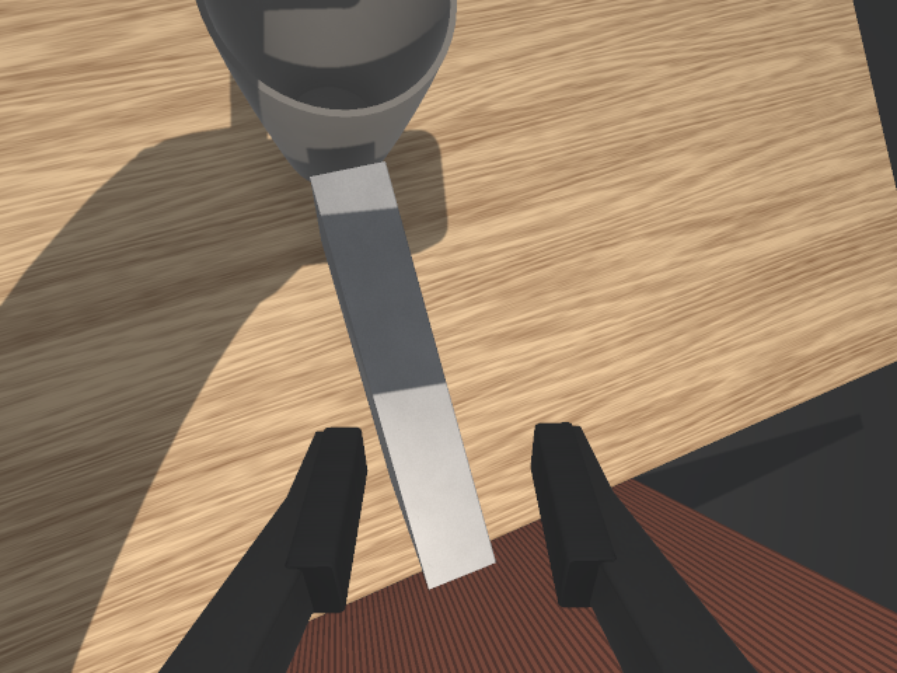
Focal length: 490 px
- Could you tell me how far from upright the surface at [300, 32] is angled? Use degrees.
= 6
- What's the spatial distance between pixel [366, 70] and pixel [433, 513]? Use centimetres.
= 26.4
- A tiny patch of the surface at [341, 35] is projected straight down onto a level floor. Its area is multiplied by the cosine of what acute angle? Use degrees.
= 84
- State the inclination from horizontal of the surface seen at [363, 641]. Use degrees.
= 90
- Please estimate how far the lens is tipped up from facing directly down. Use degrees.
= 13
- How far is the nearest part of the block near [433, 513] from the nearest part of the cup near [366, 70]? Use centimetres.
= 1.7
